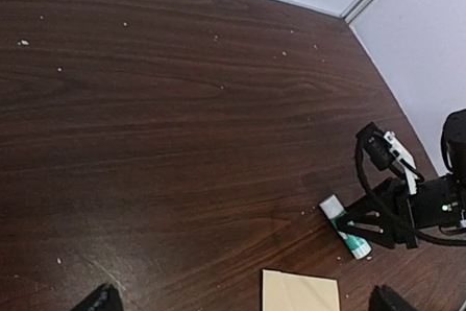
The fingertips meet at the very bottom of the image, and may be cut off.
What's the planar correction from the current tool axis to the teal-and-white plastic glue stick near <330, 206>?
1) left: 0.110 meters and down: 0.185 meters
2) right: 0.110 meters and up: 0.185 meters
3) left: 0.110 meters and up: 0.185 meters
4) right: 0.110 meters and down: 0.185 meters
4) right: 0.110 meters and down: 0.185 meters

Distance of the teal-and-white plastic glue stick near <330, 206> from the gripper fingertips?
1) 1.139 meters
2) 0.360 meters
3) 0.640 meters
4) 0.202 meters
2) 0.360 meters

